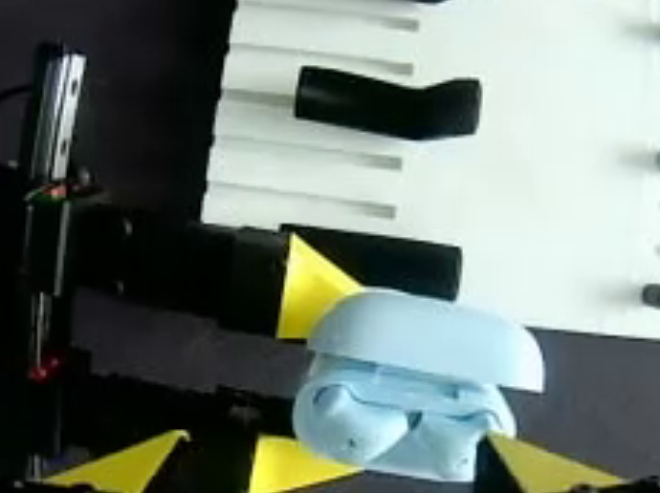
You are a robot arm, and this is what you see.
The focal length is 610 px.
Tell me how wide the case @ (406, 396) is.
4.6 cm.
